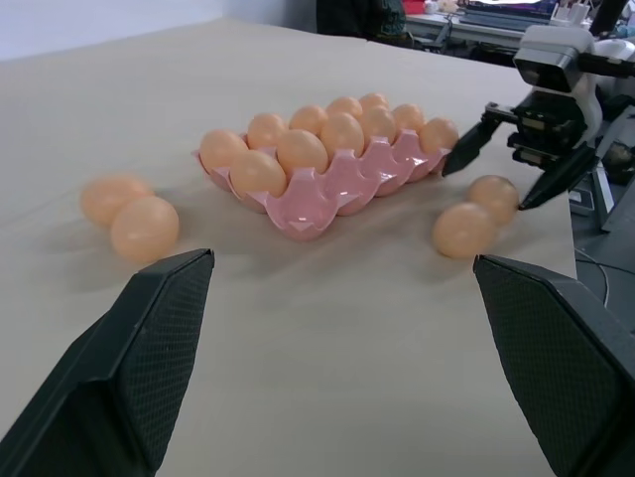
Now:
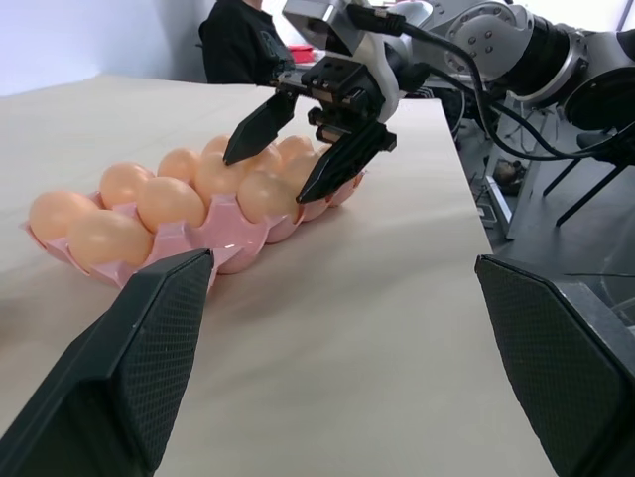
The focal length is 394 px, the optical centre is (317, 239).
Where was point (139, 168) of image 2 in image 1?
[278, 118]
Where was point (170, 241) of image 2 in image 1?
[302, 183]
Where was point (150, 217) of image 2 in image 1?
[287, 161]
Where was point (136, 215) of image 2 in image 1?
[276, 157]
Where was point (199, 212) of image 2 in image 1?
[324, 161]
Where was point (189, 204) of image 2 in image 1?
[317, 154]
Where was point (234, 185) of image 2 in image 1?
[353, 143]
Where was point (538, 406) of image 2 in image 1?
on the gripper
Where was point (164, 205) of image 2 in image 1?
[299, 152]
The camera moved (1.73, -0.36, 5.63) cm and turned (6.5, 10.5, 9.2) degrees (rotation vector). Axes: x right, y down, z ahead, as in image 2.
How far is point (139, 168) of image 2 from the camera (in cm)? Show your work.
In image 1: (278, 118)
Lens distortion: small
With the camera's turn undone = (278, 118) rotated by (-6.5, -10.5, -9.2) degrees = (189, 175)
Shift in x = 189 − 139 = 50 px
Pixels from centre = 189 − 317 = -128 px
Depth = (focal length × move right − pixels from centre × move ahead) / shift = (394 × 1.73 − (-128) × 5.63) / 50 = (681.62 − (-720.64)) / 50 = 1402.26 / 50 = 28.0 cm
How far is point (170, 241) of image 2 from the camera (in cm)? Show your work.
In image 1: (302, 183)
Lens distortion: small
With the camera's turn undone = (302, 183) rotated by (-6.5, -10.5, -9.2) degrees = (224, 236)
Shift in x = 224 − 170 = 54 px
Pixels from centre = 224 − 317 = -93 px
Depth = (focal length × move right − pixels from centre × move ahead) / shift = (394 × 1.73 − (-93) × 5.63) / 54 = (681.62 − (-523.59)) / 54 = 1205.21 / 54 = 22.3 cm
